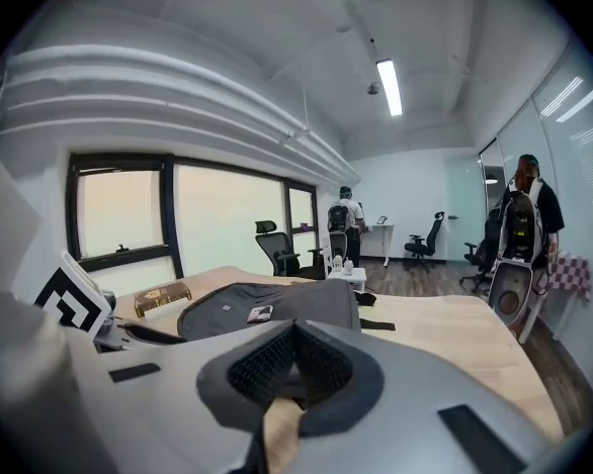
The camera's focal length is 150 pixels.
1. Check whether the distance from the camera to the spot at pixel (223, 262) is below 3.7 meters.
Yes.
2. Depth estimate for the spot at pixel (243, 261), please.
1.80 meters.
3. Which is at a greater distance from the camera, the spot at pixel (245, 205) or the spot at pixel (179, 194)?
The spot at pixel (245, 205).
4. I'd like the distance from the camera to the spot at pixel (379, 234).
3.07 meters.
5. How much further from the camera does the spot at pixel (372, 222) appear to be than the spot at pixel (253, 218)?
1.25 meters.
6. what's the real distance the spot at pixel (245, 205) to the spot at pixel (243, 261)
0.69 meters.
